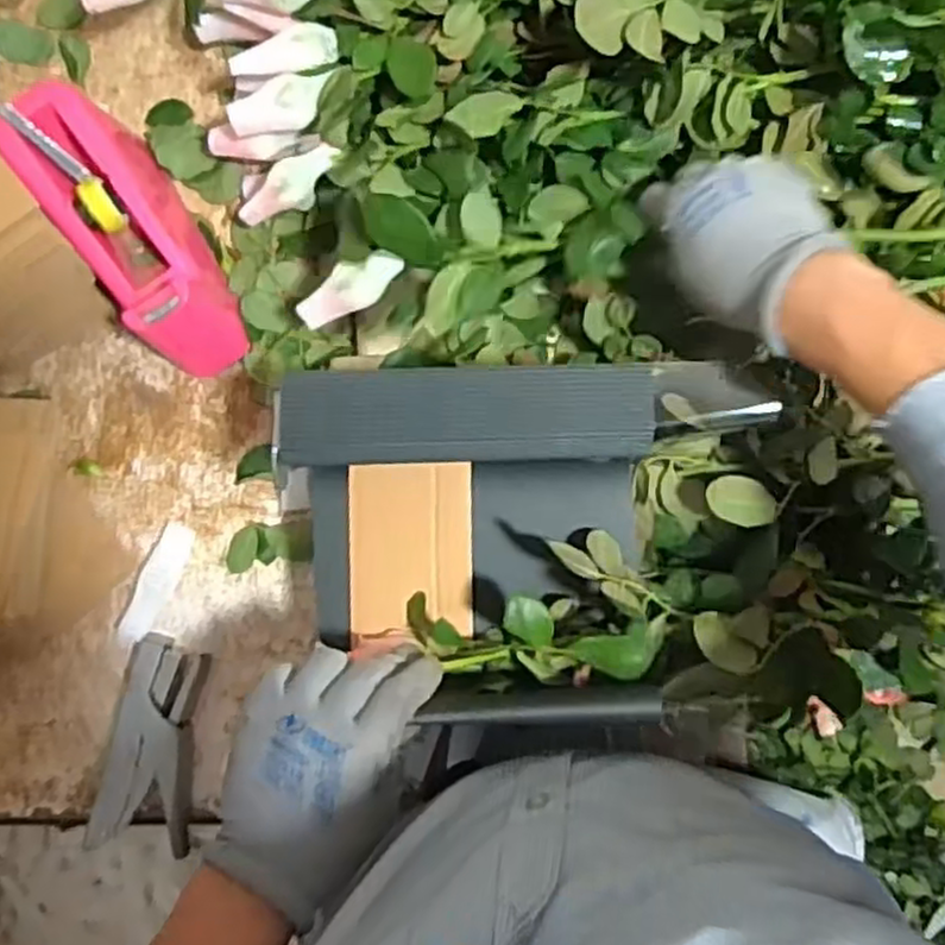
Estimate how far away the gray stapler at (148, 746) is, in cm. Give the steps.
Endpoints: (144, 636), (121, 832)
Physical size ≈ 14.3 cm
Size in pixels = sqrt((144 - 121)^2 + (832 - 636)^2) = 197 px
Focal length ≈ 850 px
Depth = focal length * physical size / size in pixels = 850 * 14.3 / 197 = 61.7 cm
